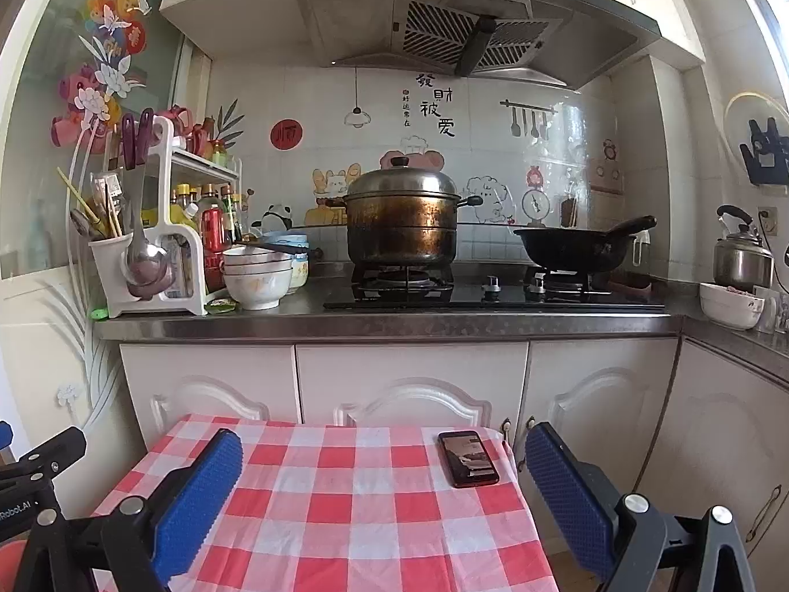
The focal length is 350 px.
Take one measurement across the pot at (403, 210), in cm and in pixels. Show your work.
Real span ≈ 26.4 cm
Edge pixels: (348, 192), (455, 247)
Span in pixels = √((455 - 348)² + (247 - 192)²) = 120 px
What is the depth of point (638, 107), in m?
0.782
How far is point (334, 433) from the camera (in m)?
0.590
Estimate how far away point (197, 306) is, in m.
0.563
